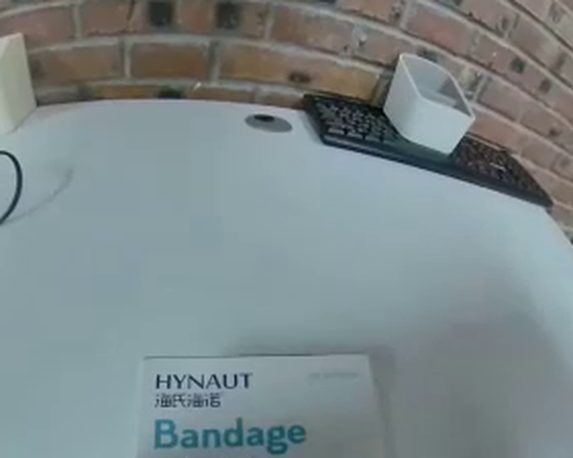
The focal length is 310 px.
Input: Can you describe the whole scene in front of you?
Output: I'm looking at a pale desk or tabletop set against a brick wall. A white box with printing on it is at the near edge, and a black keyboard with a white container resting on it is at the back right. Part of a dark cable and a cream-coloured object show at the left edge.
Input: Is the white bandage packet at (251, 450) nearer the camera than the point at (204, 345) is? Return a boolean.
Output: true
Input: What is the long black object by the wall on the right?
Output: It is a computer keyboard.
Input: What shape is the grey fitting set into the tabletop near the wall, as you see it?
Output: Roughly oval.
